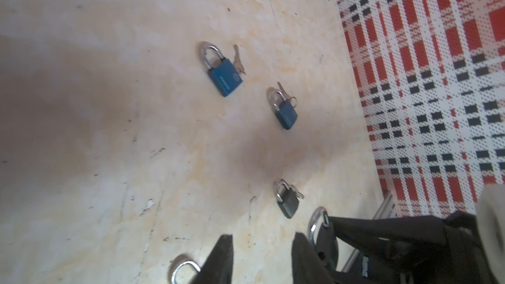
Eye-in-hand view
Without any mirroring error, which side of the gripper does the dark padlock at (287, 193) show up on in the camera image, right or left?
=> right
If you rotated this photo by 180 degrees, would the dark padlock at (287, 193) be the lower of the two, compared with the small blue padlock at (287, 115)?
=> no
